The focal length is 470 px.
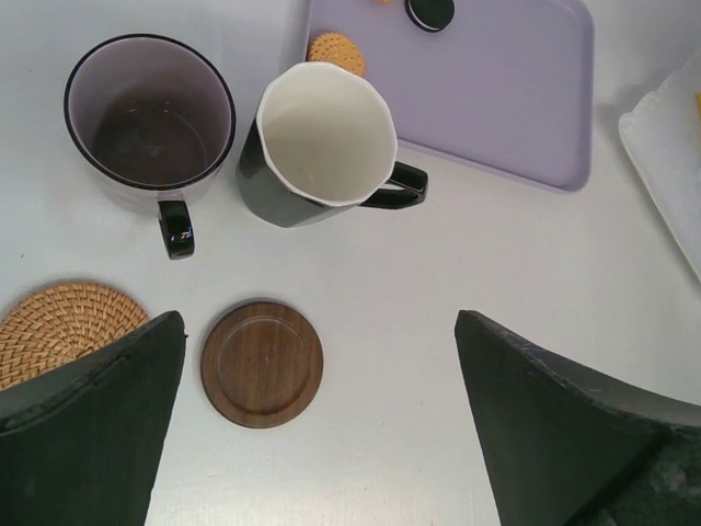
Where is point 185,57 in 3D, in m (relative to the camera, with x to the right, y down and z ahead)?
(-0.096, -0.119, 0.266)

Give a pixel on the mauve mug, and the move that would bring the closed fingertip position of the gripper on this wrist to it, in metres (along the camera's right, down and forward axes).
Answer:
(149, 121), offset (-0.132, -0.118, 0.173)

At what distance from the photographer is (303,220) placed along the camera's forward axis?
29.7 centimetres

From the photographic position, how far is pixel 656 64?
562 mm

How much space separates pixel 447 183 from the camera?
0.425m

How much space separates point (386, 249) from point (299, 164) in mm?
105

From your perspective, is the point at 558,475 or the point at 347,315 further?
the point at 347,315

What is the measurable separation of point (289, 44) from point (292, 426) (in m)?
0.301

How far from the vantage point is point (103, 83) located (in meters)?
0.266

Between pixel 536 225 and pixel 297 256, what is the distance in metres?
0.242

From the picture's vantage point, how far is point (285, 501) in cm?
33.5

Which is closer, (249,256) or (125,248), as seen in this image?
(125,248)

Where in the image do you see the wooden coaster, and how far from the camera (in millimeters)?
[262, 364], 336 millimeters

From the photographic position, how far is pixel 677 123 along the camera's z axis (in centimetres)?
55.6

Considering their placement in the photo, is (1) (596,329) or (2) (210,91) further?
(1) (596,329)

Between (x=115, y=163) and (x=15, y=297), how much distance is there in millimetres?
107

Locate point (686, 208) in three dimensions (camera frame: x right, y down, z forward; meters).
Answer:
(0.377, -0.061, 0.546)

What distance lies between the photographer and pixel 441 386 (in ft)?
1.306

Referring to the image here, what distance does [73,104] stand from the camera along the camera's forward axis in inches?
9.39
